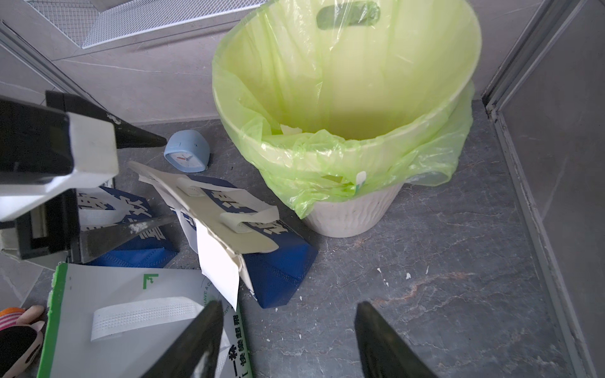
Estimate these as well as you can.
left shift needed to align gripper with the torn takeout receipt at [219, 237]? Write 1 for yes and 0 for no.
1

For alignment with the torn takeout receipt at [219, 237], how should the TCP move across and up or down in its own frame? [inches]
Left: 2.8 inches, then down: 1.7 inches

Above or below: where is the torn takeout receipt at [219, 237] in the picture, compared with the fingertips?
Above

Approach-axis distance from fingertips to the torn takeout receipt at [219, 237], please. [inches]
Roughly 4.0 inches

